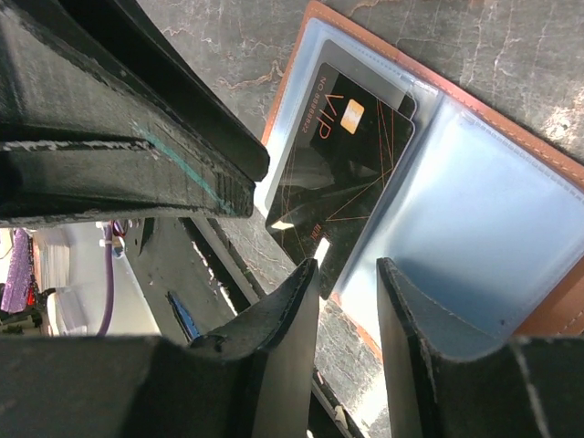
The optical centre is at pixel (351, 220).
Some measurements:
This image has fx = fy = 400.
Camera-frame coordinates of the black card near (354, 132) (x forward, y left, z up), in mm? (149, -1, 33)
